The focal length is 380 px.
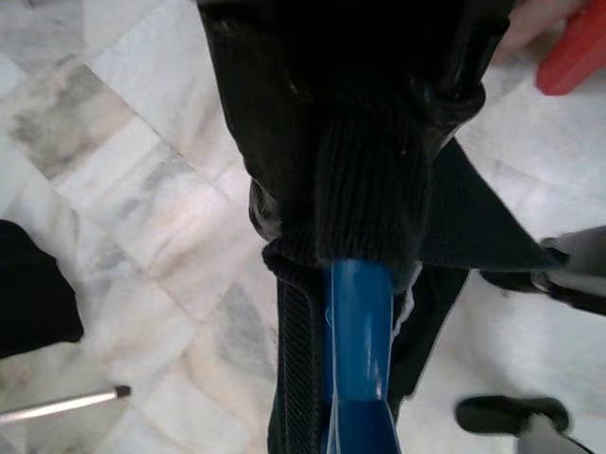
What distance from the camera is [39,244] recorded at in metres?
0.845

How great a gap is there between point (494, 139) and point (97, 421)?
107.9cm

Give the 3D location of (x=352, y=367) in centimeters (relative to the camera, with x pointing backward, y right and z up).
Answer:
(-6.5, 0.8, -2.5)

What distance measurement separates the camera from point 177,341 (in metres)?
0.825

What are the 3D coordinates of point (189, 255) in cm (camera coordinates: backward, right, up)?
(-82.0, -24.4, -7.1)

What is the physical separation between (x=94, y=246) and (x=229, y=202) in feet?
1.028

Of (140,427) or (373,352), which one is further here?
(140,427)

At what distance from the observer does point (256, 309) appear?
83.6 centimetres

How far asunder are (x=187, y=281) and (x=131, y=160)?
11.49 inches

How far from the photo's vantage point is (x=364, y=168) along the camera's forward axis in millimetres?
57

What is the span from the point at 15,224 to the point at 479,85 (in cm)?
106.5

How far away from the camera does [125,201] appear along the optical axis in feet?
2.709

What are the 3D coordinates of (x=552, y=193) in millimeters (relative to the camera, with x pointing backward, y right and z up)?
(-890, 582, 68)

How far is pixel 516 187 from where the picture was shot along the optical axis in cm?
86.9

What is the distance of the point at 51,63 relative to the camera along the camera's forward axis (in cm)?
85.9

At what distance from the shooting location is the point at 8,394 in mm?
843

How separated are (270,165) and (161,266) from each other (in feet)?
2.669

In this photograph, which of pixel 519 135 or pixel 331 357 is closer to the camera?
pixel 331 357

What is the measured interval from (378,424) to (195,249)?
79.6cm

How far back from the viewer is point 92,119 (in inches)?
33.44

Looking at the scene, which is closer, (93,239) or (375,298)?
(375,298)
